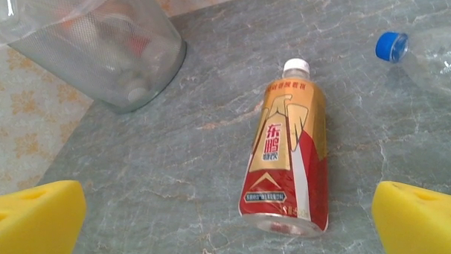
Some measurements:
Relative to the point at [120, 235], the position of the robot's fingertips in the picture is higher.
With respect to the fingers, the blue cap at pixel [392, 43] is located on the right.
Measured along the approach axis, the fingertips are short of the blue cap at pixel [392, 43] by 21 cm.
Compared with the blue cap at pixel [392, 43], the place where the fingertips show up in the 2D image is lower.
